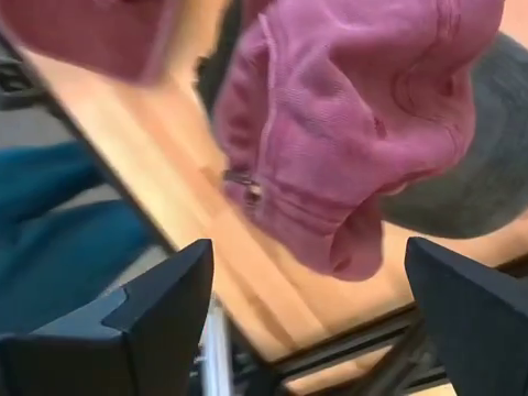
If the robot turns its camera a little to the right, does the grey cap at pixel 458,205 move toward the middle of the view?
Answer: yes
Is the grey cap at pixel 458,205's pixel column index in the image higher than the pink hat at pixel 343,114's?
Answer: yes
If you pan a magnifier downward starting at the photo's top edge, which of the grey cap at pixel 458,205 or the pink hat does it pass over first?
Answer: the pink hat
